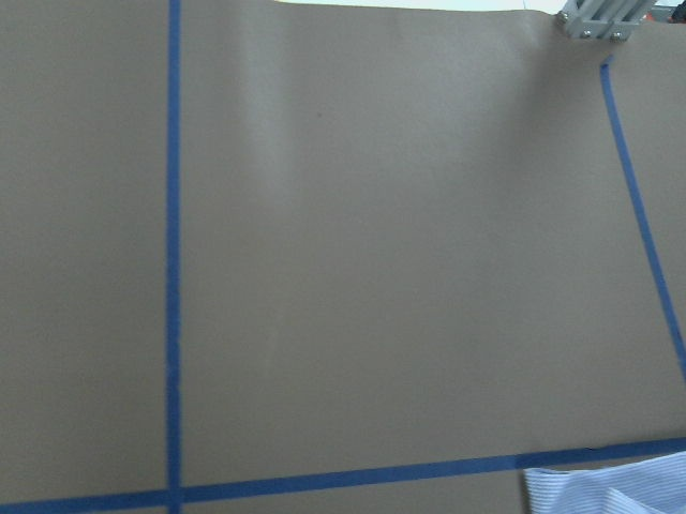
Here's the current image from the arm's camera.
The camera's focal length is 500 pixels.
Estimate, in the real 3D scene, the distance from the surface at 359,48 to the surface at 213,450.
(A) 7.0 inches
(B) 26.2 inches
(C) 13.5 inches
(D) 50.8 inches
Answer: (C)
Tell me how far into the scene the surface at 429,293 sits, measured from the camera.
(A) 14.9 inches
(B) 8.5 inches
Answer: (A)
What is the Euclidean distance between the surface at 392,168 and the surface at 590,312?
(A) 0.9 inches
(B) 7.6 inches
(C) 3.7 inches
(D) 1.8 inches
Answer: (B)
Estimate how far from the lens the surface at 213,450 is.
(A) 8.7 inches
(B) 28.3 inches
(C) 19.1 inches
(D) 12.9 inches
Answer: (D)
